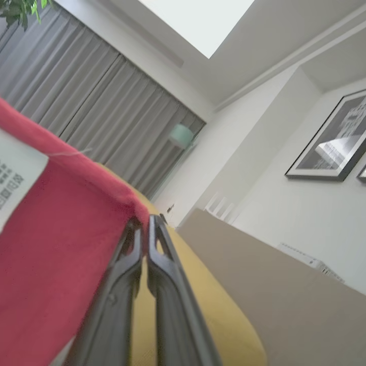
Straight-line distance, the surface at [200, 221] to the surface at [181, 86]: 2.63 metres.
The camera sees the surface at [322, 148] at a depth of 1.51 metres.
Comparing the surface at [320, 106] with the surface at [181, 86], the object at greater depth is the surface at [181, 86].
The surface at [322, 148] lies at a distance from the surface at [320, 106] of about 0.56 metres.
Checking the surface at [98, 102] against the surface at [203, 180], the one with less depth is the surface at [203, 180].
